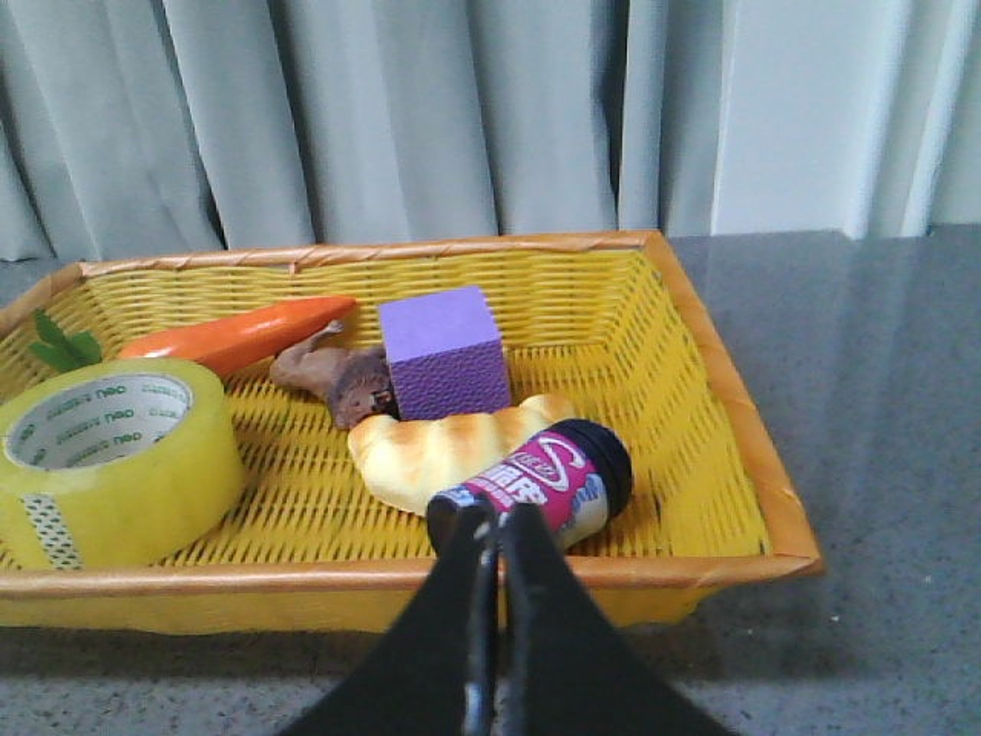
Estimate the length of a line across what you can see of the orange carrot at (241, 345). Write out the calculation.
Physical span: about 3.1 cm
Edge pixels: (234, 314), (246, 363)
Span in pixels = sqrt((246 - 234)^2 + (363 - 314)^2) = 50 px
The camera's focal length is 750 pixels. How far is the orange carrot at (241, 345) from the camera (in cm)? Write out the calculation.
Depth = focal length * physical span / span in pixels = 750 * 3.1 / 50 = 46.5 cm
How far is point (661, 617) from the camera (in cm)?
27.5
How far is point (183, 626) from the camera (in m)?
0.29
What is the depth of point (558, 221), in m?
0.67
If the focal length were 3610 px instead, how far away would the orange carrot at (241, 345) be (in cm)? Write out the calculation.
Depth = focal length * physical span / span in pixels = 3610 * 3.1 / 50 = 223.8 cm
